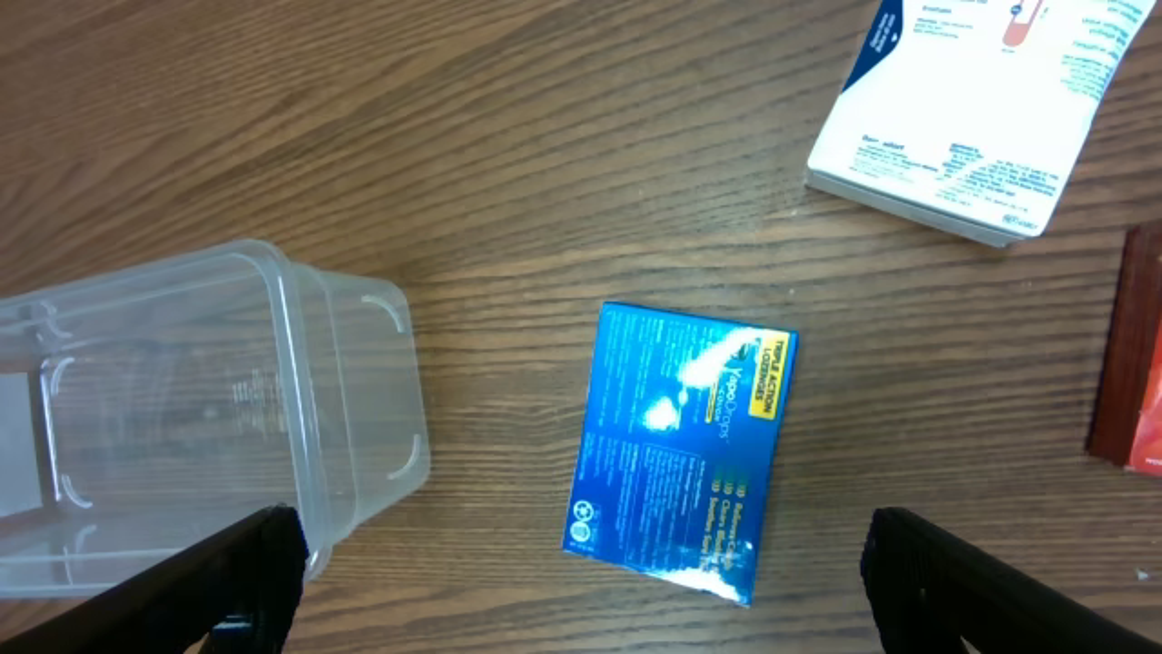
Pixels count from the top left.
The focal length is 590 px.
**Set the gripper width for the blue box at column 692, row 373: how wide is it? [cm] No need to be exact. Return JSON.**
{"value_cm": 8}

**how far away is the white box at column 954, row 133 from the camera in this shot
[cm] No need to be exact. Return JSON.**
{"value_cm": 20}

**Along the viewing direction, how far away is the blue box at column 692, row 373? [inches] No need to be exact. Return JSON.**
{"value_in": 9}

